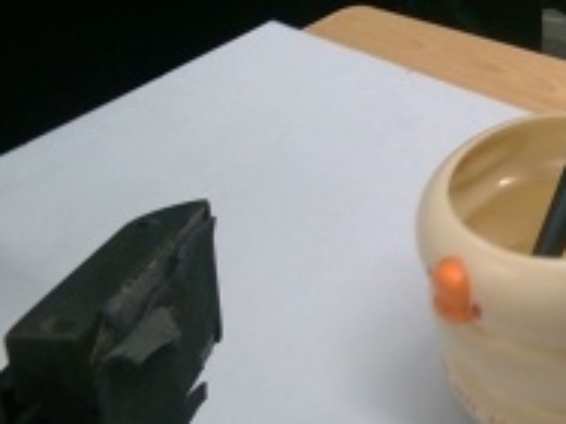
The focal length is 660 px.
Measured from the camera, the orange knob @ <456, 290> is 198 millimeters away.
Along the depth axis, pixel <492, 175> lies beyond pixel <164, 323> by 165 millimeters.
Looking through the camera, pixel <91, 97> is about 1347 millimeters away.
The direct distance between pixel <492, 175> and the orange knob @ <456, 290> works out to 70 millimeters.
